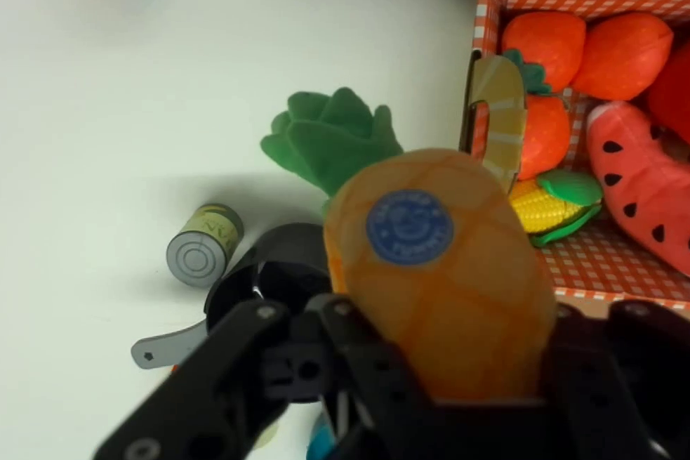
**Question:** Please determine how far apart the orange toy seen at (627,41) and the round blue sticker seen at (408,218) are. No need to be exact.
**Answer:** Roughly 0.26 m.

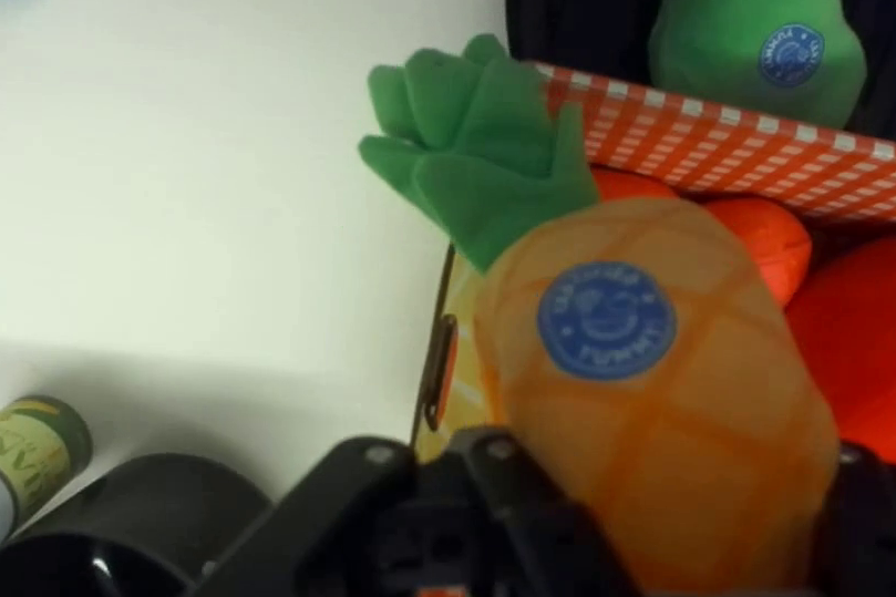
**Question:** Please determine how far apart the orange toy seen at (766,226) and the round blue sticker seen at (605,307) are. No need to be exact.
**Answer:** Roughly 0.17 m.

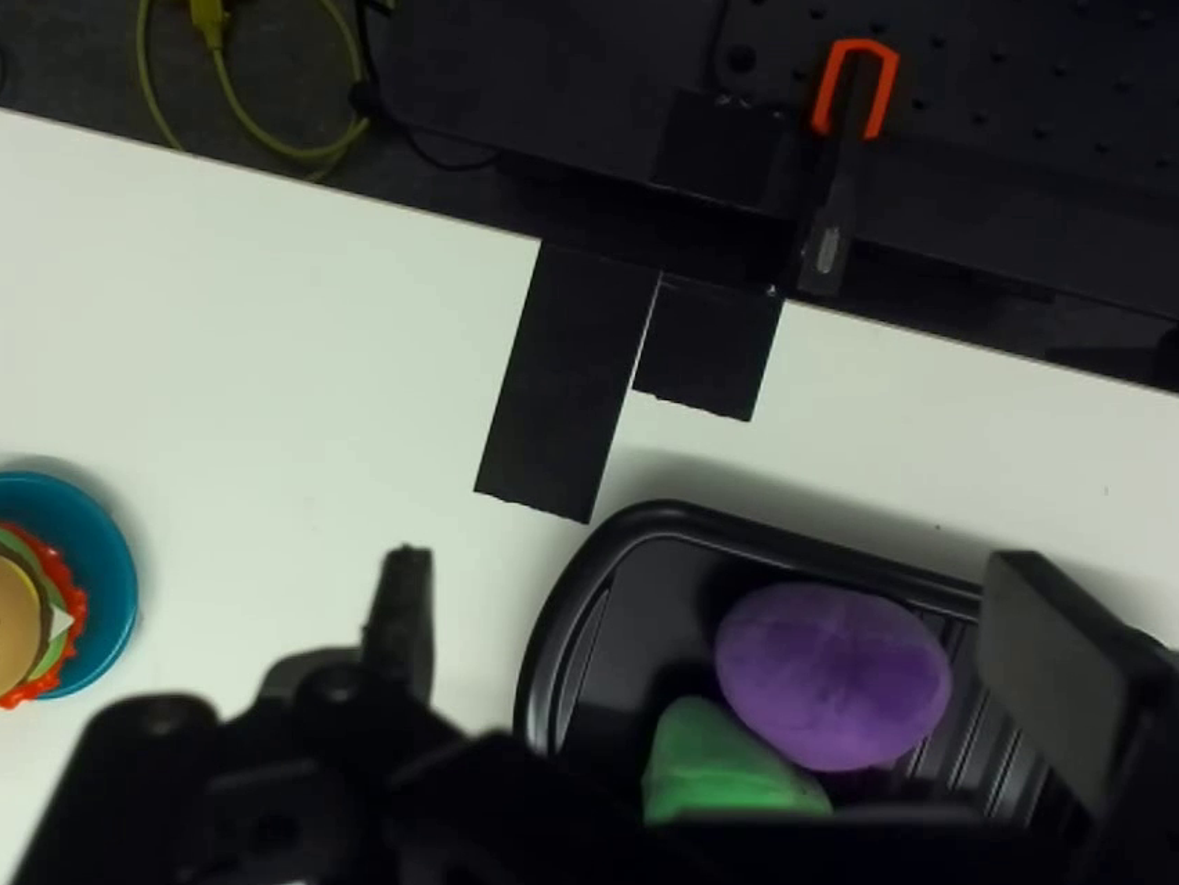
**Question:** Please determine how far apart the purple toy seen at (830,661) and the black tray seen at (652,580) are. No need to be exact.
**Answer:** Roughly 0.08 m.

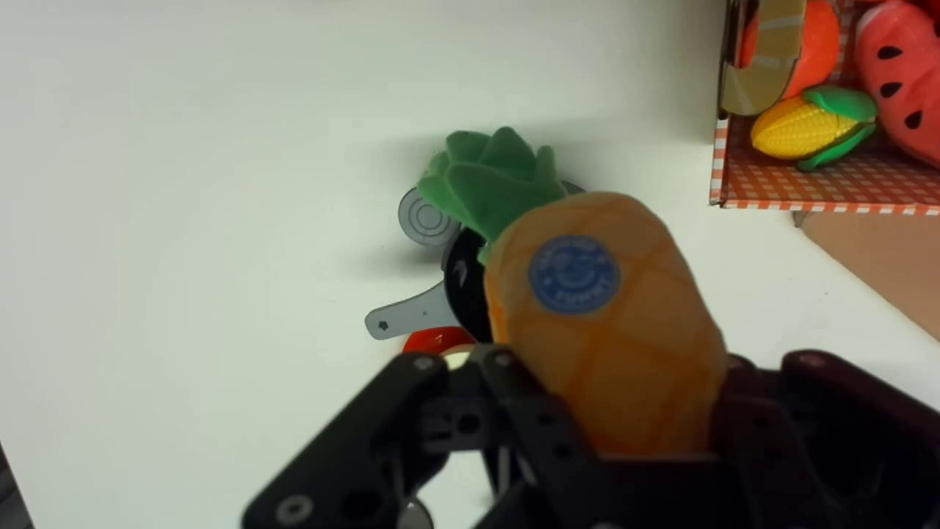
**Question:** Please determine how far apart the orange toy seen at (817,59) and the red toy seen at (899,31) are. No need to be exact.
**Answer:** Roughly 0.05 m.

